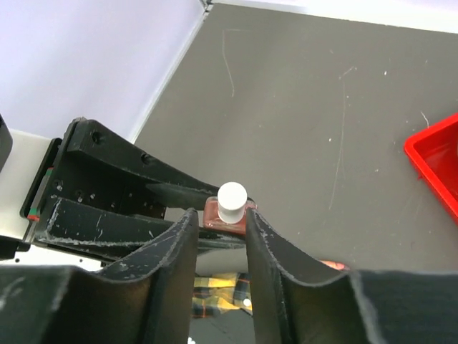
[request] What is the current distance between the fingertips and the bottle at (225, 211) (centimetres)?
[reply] The bottle at (225, 211) lies roughly 0.4 centimetres from the fingertips.
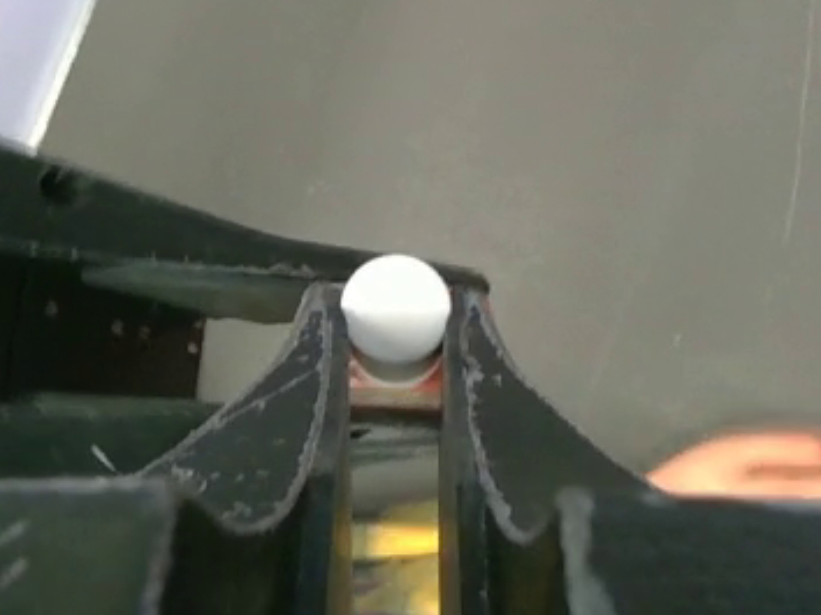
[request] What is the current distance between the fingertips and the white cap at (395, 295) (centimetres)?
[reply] The white cap at (395, 295) lies roughly 2.1 centimetres from the fingertips.
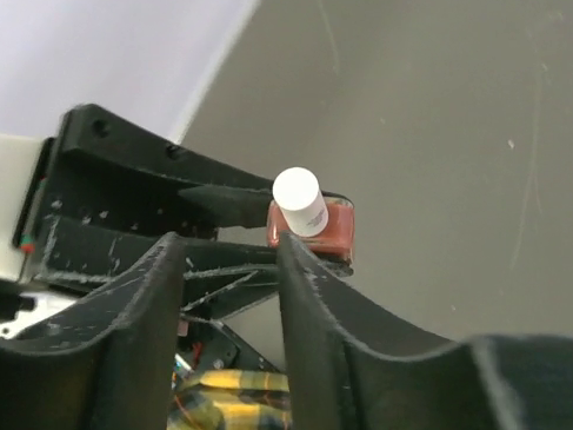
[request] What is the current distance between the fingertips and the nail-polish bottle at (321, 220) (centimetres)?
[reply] The nail-polish bottle at (321, 220) lies roughly 4.3 centimetres from the fingertips.
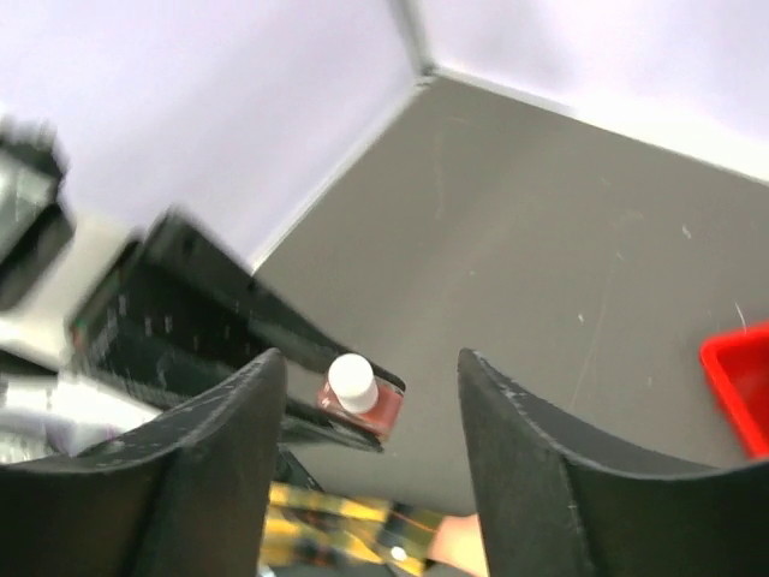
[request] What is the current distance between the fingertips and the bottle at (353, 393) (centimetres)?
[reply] The bottle at (353, 393) lies roughly 3.5 centimetres from the fingertips.
